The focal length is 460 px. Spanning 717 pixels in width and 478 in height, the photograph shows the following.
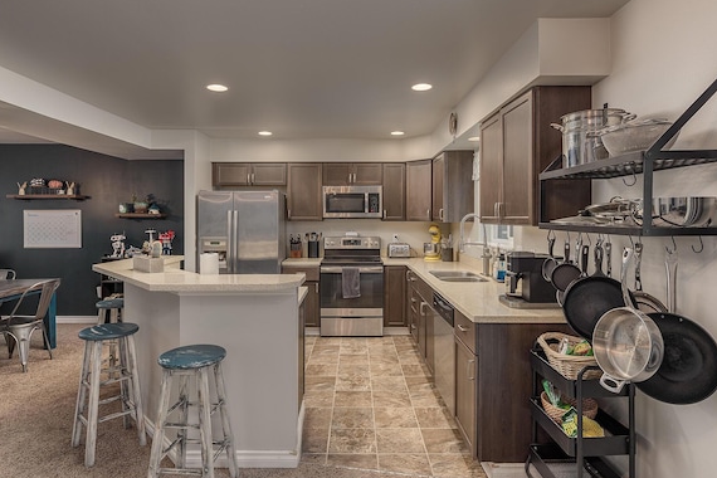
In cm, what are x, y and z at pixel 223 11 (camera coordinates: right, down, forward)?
(-68, -115, 236)

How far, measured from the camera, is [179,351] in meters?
2.34

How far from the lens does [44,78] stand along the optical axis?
11.3 feet

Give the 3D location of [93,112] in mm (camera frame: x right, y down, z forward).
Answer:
(-2423, -1155, 4268)

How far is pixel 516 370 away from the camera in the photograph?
2412 mm

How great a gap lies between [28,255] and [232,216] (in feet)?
10.2

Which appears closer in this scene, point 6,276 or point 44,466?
point 44,466

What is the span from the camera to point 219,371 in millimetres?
2373

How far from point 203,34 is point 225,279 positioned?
1388 mm

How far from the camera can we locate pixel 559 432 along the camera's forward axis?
2.07 metres

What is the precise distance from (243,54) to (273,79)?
0.49 meters

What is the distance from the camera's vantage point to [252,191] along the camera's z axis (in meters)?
5.35

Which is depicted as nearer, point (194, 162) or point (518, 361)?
point (518, 361)

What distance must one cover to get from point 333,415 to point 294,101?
8.48 ft

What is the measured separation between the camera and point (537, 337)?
7.90 ft

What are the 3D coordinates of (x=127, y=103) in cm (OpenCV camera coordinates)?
(-204, -119, 411)

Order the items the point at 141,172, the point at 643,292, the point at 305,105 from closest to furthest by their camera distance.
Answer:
the point at 643,292 < the point at 305,105 < the point at 141,172

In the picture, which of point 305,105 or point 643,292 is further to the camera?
point 305,105

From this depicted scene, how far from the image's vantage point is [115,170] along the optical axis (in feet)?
20.1

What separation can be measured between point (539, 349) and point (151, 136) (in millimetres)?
4674

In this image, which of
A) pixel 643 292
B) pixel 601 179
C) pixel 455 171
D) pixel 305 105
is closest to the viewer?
pixel 643 292

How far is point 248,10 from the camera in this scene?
92.5 inches

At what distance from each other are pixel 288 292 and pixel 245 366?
1.60ft
